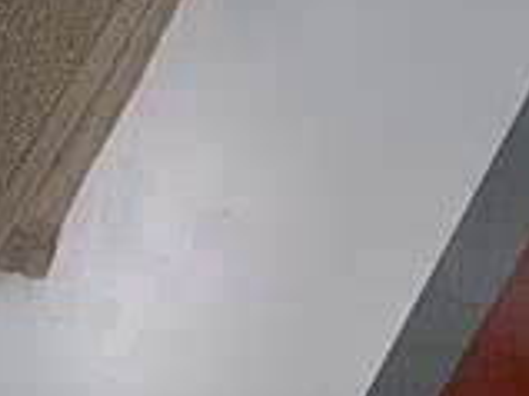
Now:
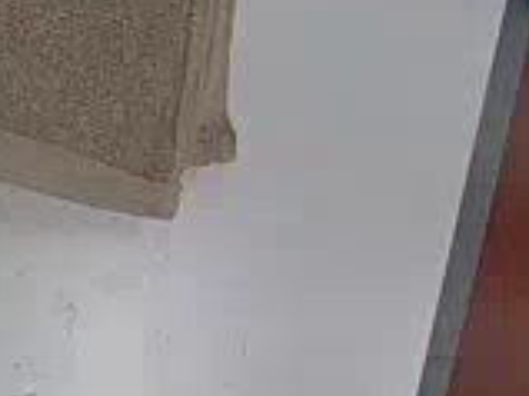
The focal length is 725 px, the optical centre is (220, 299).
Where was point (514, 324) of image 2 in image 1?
out of view
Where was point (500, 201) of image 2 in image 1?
out of view
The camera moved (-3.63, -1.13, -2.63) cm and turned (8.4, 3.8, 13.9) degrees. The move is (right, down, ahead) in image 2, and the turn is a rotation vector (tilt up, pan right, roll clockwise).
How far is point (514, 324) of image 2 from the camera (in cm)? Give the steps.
Same point in image 1: out of view, so can't triangulate
Depth ≈ 232.2 cm
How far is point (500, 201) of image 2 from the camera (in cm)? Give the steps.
Same point in image 1: out of view, so can't triangulate
Depth ≈ 209.4 cm
